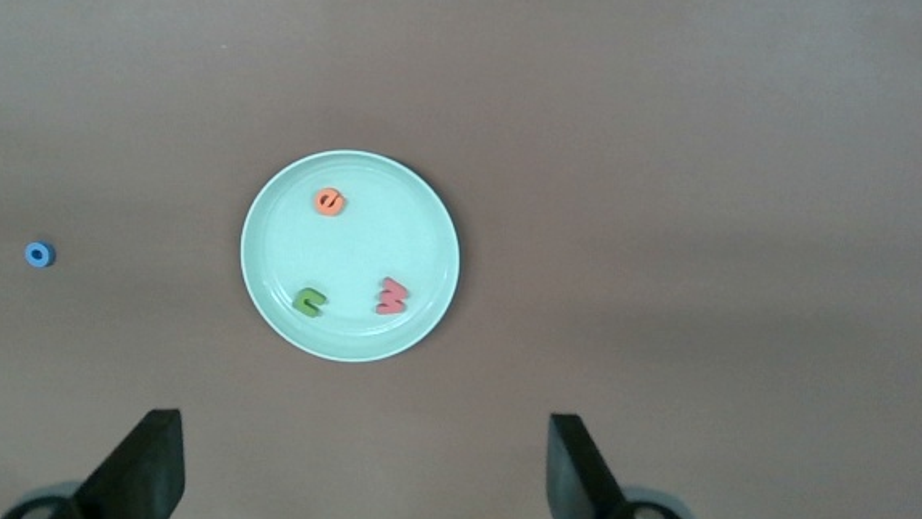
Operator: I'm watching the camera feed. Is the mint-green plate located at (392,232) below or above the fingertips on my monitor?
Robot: Above
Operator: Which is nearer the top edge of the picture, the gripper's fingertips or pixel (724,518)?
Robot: The gripper's fingertips
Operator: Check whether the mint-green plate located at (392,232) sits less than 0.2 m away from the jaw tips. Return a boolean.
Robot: False
